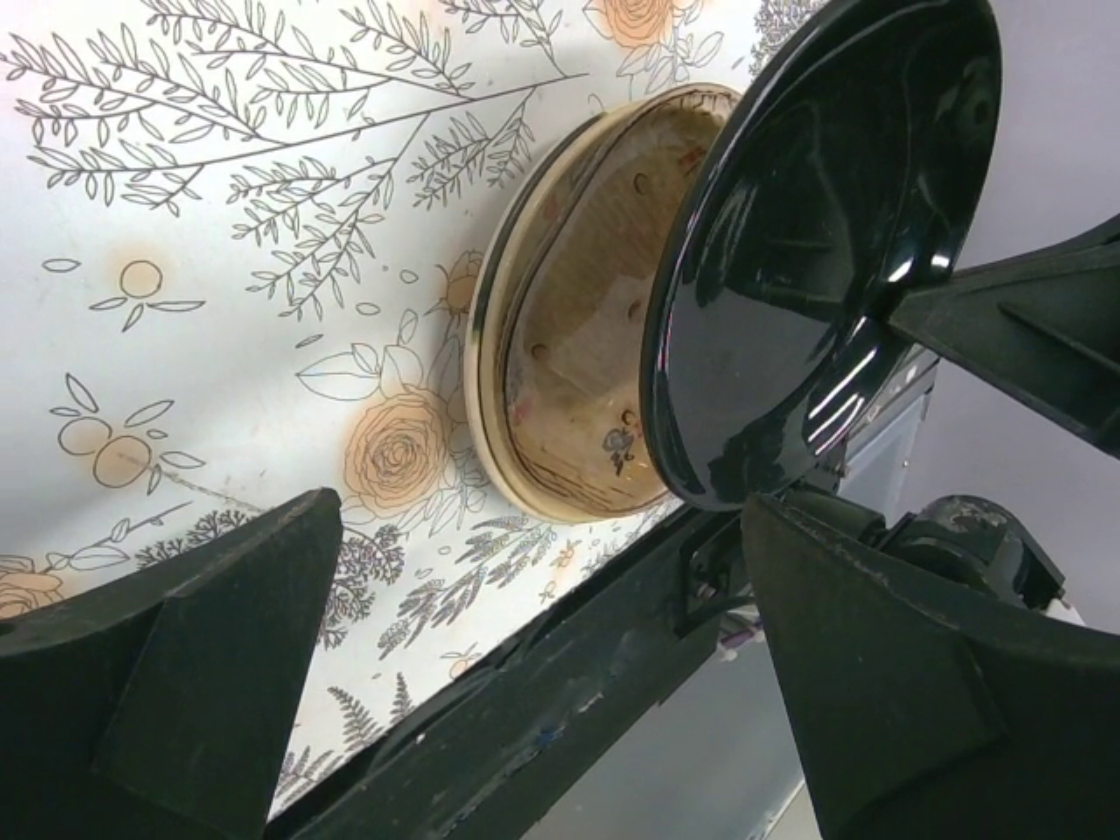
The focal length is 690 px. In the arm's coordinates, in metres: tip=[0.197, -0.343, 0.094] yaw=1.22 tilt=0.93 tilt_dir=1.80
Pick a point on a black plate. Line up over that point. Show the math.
Black plate: at (833, 200)
Spot straight below the gripper: (347, 417)
Gap right in the image ≈ 0.122 m
Gap up in the image ≈ 0.056 m
Image right, in the arm's axes = (cos(yaw), sin(yaw)) = (cos(1.22), sin(1.22)) = (0.344, 0.939)
Image up, in the arm's axes = (-sin(yaw), cos(yaw)) = (-0.939, 0.344)
Move = gap right · image right + gap up · image up = 0.122 · (0.344, 0.939) + 0.056 · (-0.939, 0.344) = (-0.011, 0.134) m
Goal = tip + move = (0.197, -0.343) + (-0.011, 0.134) = (0.186, -0.209) m
Distance to move = √((-0.011)² + 0.134²) = 0.134 m
Lined up before the move (within 0.02 m)? 0.134 ≥ 0.02, so no
